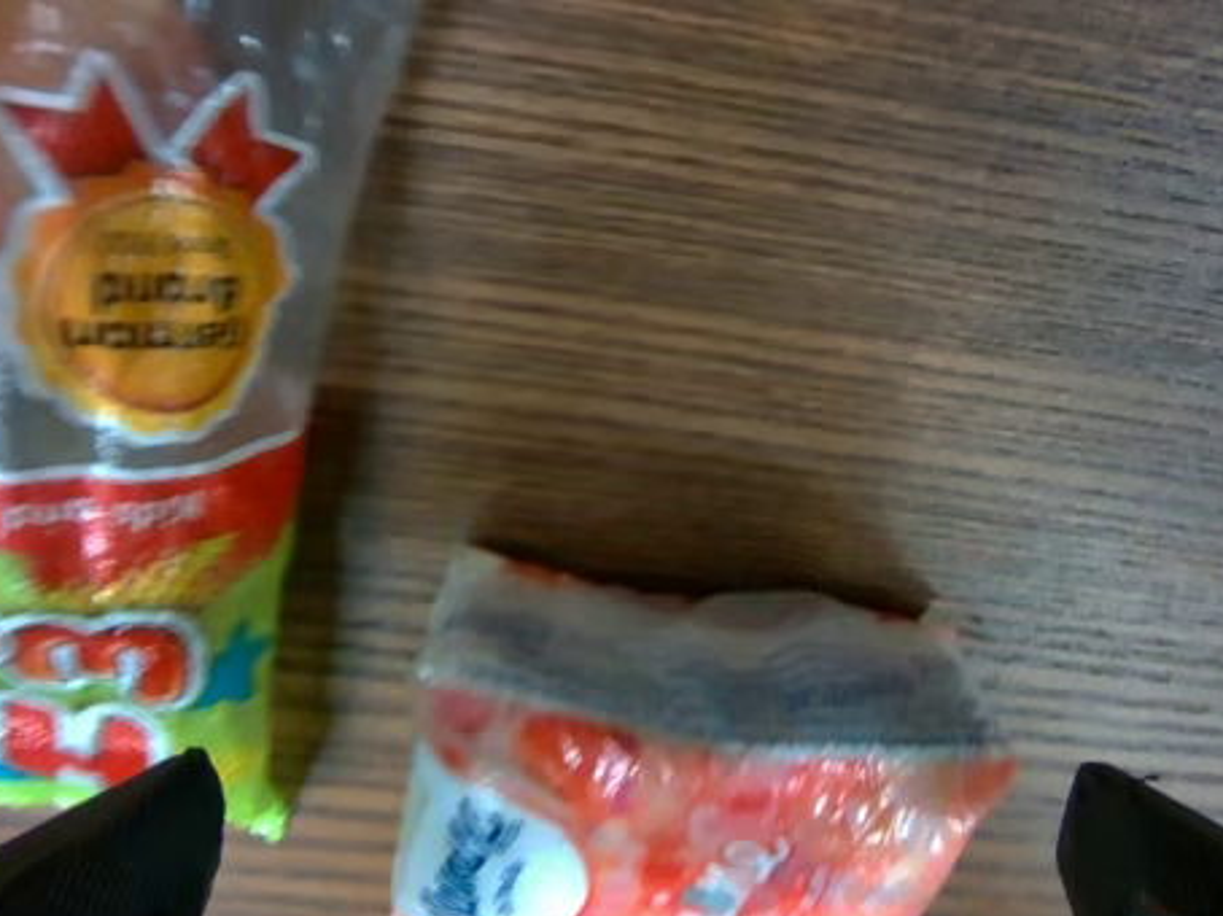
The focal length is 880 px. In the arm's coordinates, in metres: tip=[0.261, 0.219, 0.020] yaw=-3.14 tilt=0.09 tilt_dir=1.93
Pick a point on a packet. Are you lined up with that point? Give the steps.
Packet: pixel (712, 769)
Where the gripper would land: (639, 795)
Error right in the picture: about 0.008 m
Error up in the picture: about 0.003 m
Picture right, in the arm's axes = (cos(yaw), sin(yaw)) = (cos(-3.14), sin(-3.14)) = (-1.000, -0.002)
Picture up, in the arm's axes = (-sin(yaw), cos(yaw)) = (0.002, -1.000)
Move = error right * picture right + error up * picture up = 0.008 * (-1.000, -0.002) + 0.003 * (0.002, -1.000) = (-0.008, -0.003) m
Target = tip + move = (0.261, 0.219) + (-0.008, -0.003) = (0.253, 0.216) m
Distance to move = sqrt((-0.008)^2 + (-0.003)^2) = 0.009 m
Lined up (within 0.02 m)? 0.009 < 0.02, so yes
